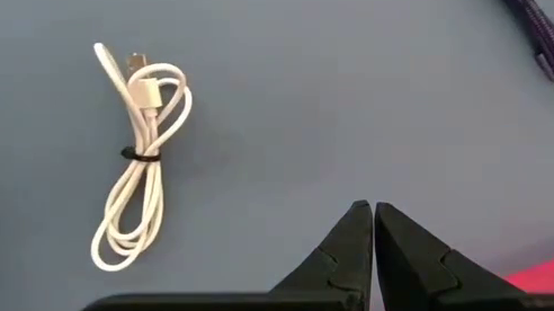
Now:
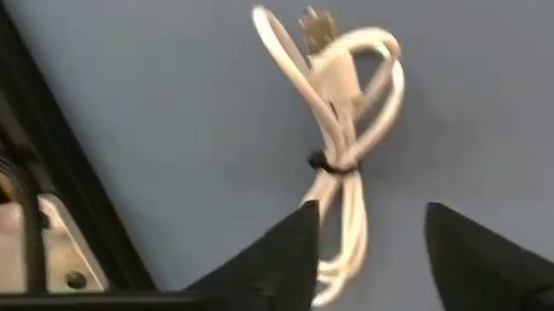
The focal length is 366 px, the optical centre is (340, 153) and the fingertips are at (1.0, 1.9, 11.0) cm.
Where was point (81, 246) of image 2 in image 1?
out of view
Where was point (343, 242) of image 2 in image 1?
[143, 217]
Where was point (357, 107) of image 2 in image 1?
[159, 115]
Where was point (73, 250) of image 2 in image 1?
out of view
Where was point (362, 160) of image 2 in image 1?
[162, 152]
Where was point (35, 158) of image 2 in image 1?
out of view
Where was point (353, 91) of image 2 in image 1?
[157, 103]
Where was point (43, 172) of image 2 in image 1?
out of view
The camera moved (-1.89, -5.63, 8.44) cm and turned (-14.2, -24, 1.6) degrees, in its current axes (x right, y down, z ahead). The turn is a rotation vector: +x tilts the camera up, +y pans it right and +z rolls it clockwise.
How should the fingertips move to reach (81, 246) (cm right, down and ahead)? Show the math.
In image 1: out of view, so can't triangulate
Depth ~ 15.9 cm
Right of the camera ~ -11.4 cm
Down from the camera ~ 4.1 cm
Offset = (right, down, depth) - fingertips = (-11.4, 4.1, 15.9) - (1.0, 1.9, 11.0) = (-12.4, 2.2, 4.9) cm
Between the fingers? no
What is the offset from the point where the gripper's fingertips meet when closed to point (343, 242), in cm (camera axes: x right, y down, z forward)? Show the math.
In image 1: (143, 217)
Lens distortion: small
Without the rotation = (143, 217) rotated by (14.2, 24, -1.6) degrees = (315, 125)
Shift in y = 125 - 242 = -117 px
Pixels from centre = 125 - 153 = -28 px
Depth = (focal length * move down - pixels from centre * move ahead) / shift = (366 * (-5.63) - (-28) * 8.44) / (-117) = (-2060.58 - (-236.32)) / (-117) = -1824.26 / (-117) = 15.6 cm
Right of the camera = (x - centre x) * depth / focal length = (343 - 340) * 15.6 / 366 = 0.1 cm
Down from the camera = (y - centre y) * depth / focal length = (242 - 153) * 15.6 / 366 = 3.8 cm
Offset = (right, down, depth) - fingertips = (0.1, 3.8, 15.6) - (1.0, 1.9, 11.0) = (-0.9, 1.9, 4.6) cm
Between the fingers? no
